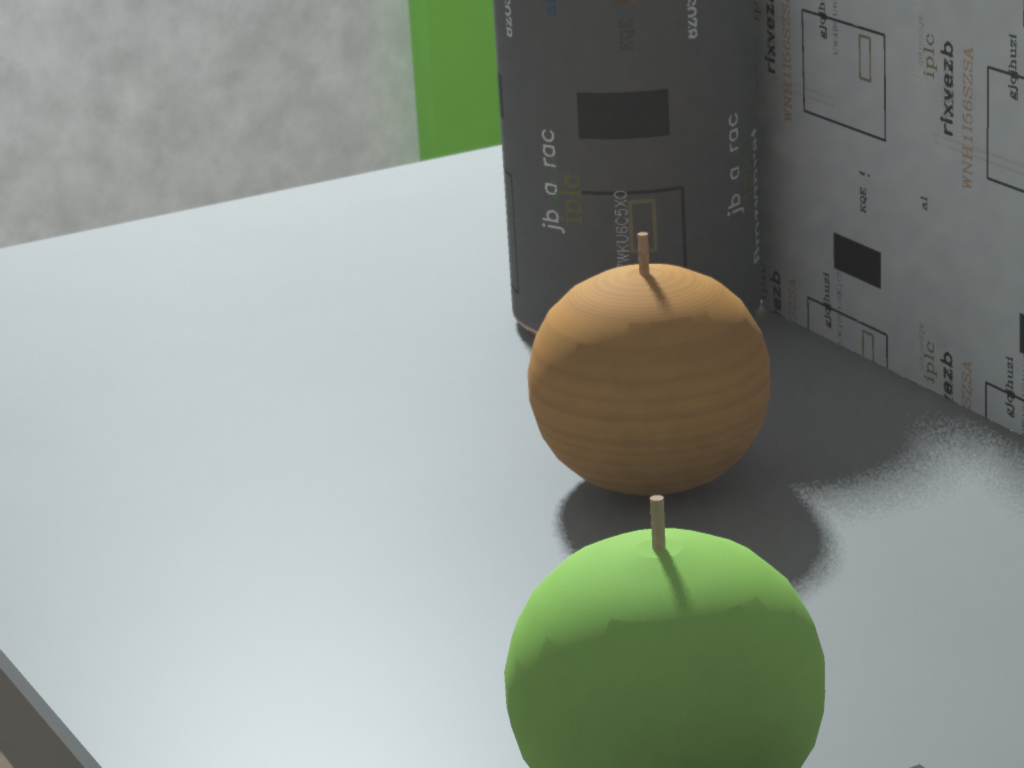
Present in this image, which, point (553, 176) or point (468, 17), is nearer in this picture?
point (553, 176)

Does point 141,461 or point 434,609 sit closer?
point 434,609

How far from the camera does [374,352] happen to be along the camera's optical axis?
2.453ft

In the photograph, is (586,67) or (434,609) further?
(586,67)

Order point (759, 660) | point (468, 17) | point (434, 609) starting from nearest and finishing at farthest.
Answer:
point (759, 660)
point (434, 609)
point (468, 17)

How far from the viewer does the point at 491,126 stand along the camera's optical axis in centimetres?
368.2

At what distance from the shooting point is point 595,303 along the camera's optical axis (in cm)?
61.9

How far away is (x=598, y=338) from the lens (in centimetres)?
61.2

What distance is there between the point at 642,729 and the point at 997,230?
0.239 m

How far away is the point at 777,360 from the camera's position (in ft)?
2.368

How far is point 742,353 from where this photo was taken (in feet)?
2.022

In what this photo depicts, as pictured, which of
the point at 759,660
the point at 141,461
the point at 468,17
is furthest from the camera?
the point at 468,17

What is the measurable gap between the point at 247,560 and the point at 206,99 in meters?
2.907

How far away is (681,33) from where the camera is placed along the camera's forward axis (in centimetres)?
69.8

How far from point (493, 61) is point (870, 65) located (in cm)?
299.5

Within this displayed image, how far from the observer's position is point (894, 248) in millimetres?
693

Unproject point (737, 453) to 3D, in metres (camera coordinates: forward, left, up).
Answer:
(0.625, -0.055, -0.017)

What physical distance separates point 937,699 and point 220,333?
1.012ft

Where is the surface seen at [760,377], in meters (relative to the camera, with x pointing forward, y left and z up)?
(0.622, -0.060, 0.002)

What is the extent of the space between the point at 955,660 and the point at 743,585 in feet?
0.318

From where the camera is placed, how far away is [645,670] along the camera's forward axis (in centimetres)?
45.7

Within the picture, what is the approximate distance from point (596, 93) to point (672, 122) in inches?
0.89

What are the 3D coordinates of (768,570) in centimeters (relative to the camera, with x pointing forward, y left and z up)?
(47.8, -4.8, -3.5)
